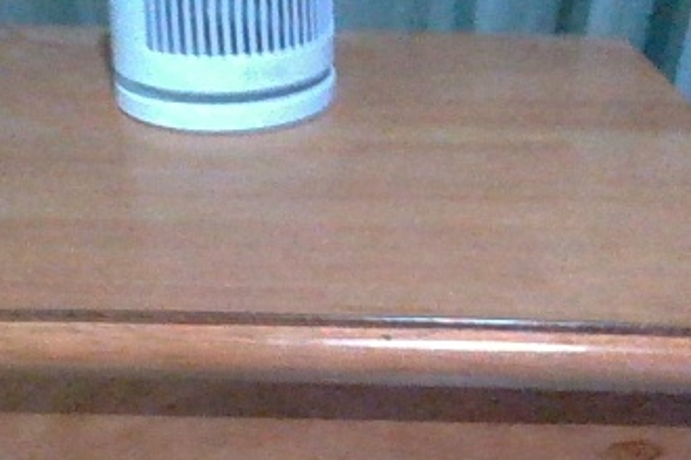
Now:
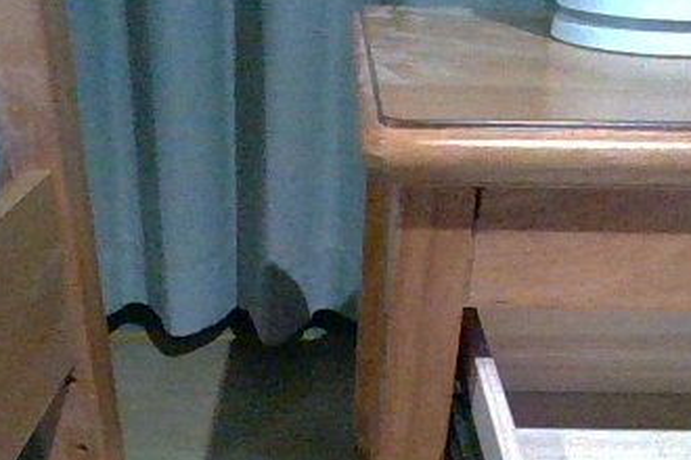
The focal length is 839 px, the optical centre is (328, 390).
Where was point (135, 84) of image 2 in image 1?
hidden
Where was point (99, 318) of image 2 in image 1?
hidden
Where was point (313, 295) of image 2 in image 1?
hidden
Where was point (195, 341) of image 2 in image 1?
hidden
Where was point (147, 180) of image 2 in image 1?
hidden
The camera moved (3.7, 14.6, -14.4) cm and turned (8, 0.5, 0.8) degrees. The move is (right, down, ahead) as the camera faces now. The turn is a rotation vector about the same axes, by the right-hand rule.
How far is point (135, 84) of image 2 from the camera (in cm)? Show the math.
Match in image 1: hidden, so can't triangulate
Depth ≈ 100.2 cm
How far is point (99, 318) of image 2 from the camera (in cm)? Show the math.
Match in image 1: hidden, so can't triangulate
Depth ≈ 70.6 cm
